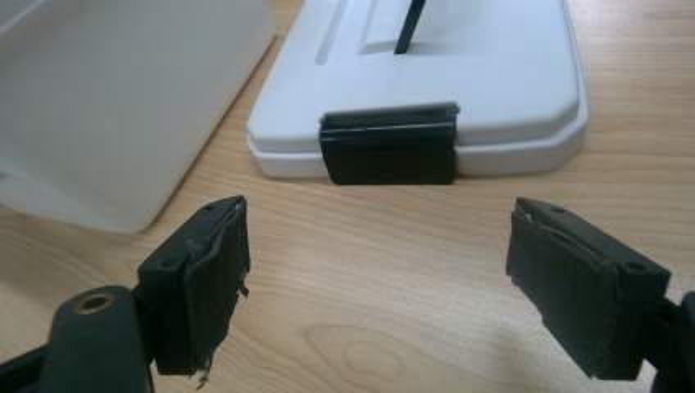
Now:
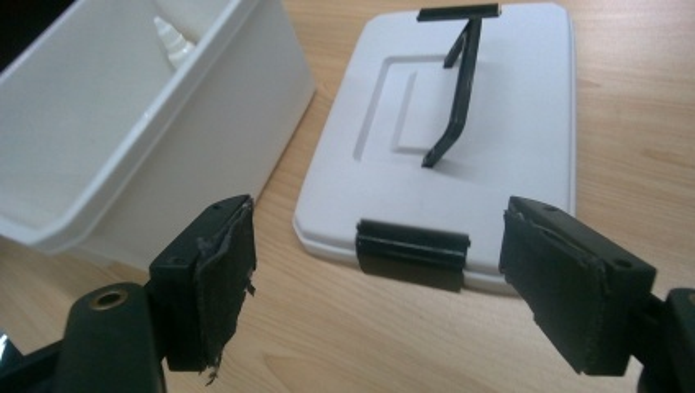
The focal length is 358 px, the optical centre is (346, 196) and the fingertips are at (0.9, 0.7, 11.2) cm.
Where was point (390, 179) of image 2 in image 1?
[359, 72]
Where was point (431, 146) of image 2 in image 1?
[400, 31]
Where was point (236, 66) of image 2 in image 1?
out of view
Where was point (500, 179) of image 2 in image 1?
[486, 48]
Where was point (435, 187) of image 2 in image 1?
[410, 69]
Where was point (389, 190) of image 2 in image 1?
[357, 82]
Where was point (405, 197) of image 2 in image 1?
[377, 85]
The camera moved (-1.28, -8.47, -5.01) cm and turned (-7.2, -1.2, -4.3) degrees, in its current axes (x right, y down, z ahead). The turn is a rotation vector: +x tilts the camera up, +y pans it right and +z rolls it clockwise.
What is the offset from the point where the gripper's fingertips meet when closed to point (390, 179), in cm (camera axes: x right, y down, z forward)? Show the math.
In image 1: (359, 72)
Lens distortion: small
Without the rotation = (359, 72) rotated by (7.2, 1.2, 4.3) degrees = (379, 21)
Disparity in y = 21 - 179 = -158 px
Pixels from centre = 21 - 196 = -175 px
Depth = (focal length × move down - pixels from centre × move ahead) / disparity = (358 × (-8.47) - (-175) × (-5.01)) / (-158) = (-3032.26 - 876.75) / (-158) = -3909.01 / (-158) = 24.7 cm
Right of the camera = (x - centre x) × depth / focal length = (390 - 346) × 24.7 / 358 = 3.0 cm
Down from the camera = (y - centre y) × depth / focal length = (179 - 196) × 24.7 / 358 = -1.2 cm
From the fingertips = (right, down, depth) - fingertips = (3.0, -1.2, 24.7) - (0.9, 0.7, 11.2) = (2.1, -1.9, 13.5) cm
If I closed now, would that point be between the fingertips? no
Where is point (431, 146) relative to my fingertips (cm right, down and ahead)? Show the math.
In image 1: (400, 31)
Lens distortion: small
Without the rotation = (400, 31) rotated by (7.2, 1.2, 4.3) degrees = (427, -23)
Disparity in y = -23 - 146 = -169 px
Pixels from centre = -23 - 196 = -219 px
Depth = (focal length × move down - pixels from centre × move ahead) / disparity = (358 × (-8.47) - (-219) × (-5.01)) / (-169) = (-3032.26 - 1097.19) / (-169) = -4129.45 / (-169) = 24.4 cm
Right of the camera = (x - centre x) × depth / focal length = (431 - 346) × 24.4 / 358 = 5.8 cm
Down from the camera = (y - centre y) × depth / focal length = (146 - 196) × 24.4 / 358 = -3.4 cm
From the fingertips = (right, down, depth) - fingertips = (5.8, -3.4, 24.4) - (0.9, 0.7, 11.2) = (4.9, -4.1, 13.2) cm
If I closed now, would that point be between the fingertips? no
